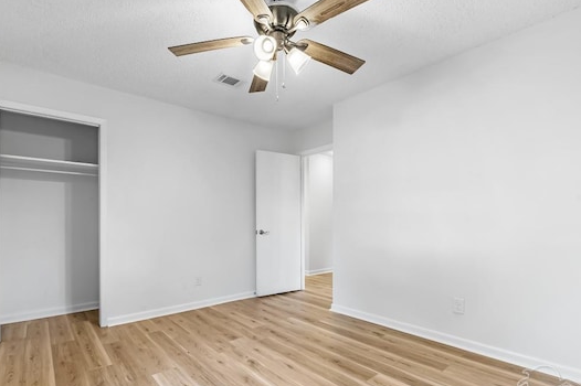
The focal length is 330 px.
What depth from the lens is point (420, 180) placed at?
323 cm

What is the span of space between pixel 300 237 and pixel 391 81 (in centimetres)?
264

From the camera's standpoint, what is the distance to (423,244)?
10.4 feet

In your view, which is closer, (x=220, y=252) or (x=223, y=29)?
(x=223, y=29)

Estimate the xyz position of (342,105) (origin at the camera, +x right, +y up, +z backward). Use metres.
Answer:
(0.61, 1.05, -3.95)

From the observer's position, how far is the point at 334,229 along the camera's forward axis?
3989 millimetres

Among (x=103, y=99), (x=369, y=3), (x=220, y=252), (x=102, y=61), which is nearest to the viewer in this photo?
(x=369, y=3)

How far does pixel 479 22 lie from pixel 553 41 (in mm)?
539

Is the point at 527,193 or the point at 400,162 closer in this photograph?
the point at 527,193

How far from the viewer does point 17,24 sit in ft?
7.42

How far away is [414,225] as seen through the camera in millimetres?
3242

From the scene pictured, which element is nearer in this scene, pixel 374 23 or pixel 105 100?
pixel 374 23

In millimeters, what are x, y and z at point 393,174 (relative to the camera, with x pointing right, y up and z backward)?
(1050, 186, -3438)

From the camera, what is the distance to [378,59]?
2.97 metres

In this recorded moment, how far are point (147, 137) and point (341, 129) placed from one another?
2287 mm

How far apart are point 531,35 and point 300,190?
10.6ft

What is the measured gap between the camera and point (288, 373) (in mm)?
2345

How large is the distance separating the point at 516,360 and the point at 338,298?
175cm

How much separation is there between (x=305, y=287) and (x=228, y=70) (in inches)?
140

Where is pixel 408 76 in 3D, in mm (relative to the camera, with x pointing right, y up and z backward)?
(1154, 1154, -3327)

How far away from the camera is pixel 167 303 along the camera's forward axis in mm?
3738

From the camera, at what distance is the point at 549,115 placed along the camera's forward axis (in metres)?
2.49

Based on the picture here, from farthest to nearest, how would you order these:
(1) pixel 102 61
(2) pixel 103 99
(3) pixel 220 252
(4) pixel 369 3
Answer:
(3) pixel 220 252, (2) pixel 103 99, (1) pixel 102 61, (4) pixel 369 3
